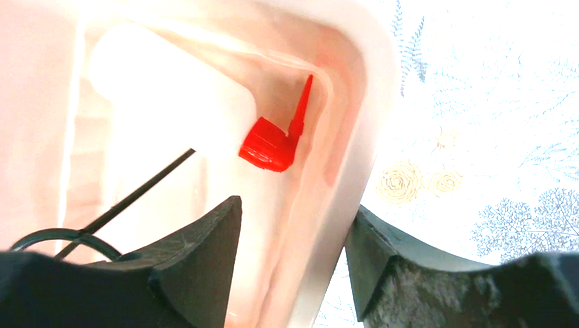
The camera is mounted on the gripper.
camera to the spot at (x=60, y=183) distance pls ~231 mm.
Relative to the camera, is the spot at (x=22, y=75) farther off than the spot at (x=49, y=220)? No.
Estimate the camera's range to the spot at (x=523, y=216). ~254 mm.
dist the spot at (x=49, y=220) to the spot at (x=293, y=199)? ~198 mm.
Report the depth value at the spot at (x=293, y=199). ~265 mm.
